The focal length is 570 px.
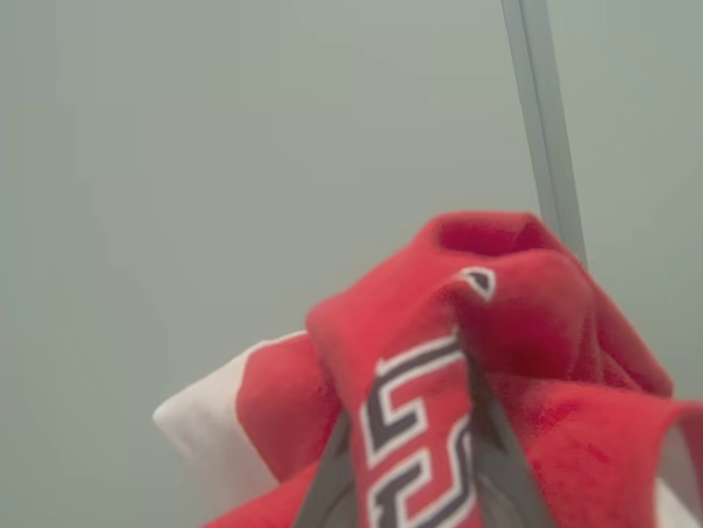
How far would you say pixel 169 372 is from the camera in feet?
1.731

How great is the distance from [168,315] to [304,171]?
7.16 inches

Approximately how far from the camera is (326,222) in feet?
1.908

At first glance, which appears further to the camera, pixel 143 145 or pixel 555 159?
pixel 555 159

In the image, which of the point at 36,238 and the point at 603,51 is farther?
the point at 603,51

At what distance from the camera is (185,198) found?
52.2 cm

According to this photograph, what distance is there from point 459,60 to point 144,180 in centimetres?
35.4

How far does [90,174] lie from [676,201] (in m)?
0.754

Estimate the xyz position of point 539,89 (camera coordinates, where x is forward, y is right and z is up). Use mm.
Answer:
(685, 228, 214)

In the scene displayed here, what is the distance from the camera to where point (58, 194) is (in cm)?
47.5

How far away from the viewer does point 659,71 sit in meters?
0.766

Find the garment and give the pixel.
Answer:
(568, 440)

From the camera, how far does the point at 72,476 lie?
50.1 cm

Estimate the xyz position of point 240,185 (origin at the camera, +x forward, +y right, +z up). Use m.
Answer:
(0.544, -0.101, 0.071)

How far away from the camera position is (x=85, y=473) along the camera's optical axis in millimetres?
505

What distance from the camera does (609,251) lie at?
2.492 feet

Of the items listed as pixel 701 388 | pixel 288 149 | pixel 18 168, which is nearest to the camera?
pixel 18 168

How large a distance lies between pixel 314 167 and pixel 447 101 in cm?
17.3
